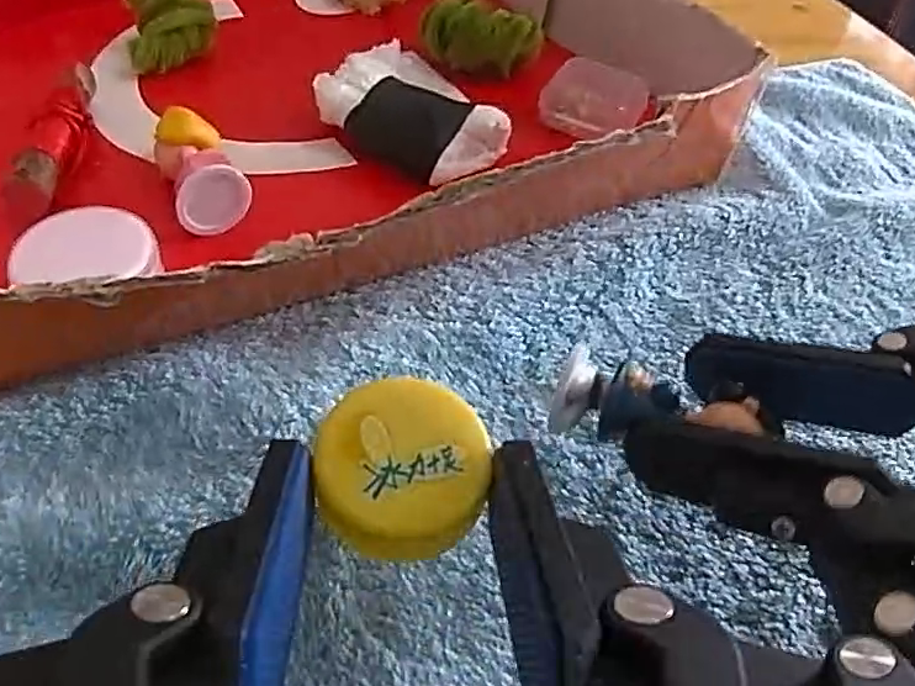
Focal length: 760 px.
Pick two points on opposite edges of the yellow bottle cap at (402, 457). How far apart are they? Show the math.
True span: about 3.1 cm
Edge pixels: (402, 376), (402, 562)
Apparent span = 562 - 376 = 186 px
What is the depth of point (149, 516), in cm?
15.2
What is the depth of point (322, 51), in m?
0.29
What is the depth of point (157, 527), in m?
0.15
